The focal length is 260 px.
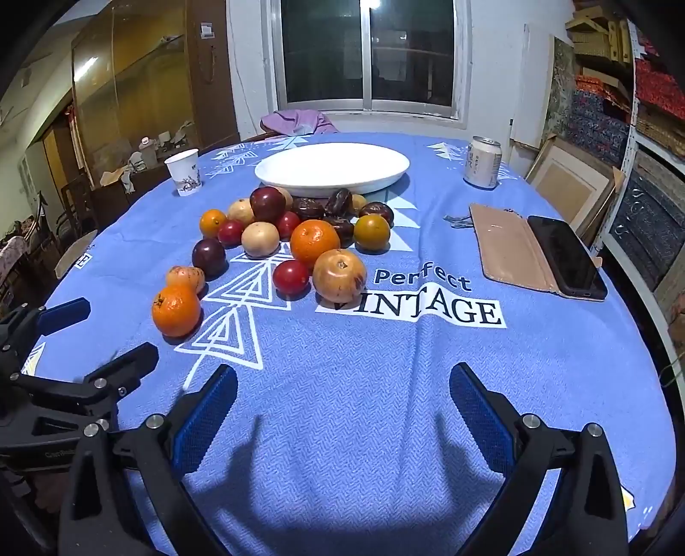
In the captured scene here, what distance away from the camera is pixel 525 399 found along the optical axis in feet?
0.472

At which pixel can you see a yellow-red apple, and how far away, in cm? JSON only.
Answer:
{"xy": [339, 275], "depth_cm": 20.3}

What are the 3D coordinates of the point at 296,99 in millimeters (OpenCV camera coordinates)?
(-309, -1233, 1345)

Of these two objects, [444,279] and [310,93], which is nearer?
[444,279]

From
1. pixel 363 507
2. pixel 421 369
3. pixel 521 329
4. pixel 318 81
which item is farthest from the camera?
pixel 318 81

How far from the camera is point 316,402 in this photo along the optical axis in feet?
0.503

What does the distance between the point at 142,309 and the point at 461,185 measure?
20.08 inches

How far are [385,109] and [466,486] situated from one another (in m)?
1.710

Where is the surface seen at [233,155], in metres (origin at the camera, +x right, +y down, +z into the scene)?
(-0.310, -0.384, 0.622)

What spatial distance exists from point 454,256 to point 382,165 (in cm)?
26.7

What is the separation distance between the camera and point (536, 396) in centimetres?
14.4

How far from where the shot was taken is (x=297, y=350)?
0.603 ft

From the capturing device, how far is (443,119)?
1.211 meters

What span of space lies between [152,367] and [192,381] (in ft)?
0.148

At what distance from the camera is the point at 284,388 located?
161 mm

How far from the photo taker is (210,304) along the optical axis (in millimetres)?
225

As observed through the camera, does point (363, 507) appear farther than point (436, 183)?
No

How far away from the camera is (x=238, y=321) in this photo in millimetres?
203

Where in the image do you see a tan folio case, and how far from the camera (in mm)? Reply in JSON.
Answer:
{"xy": [540, 255], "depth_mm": 260}
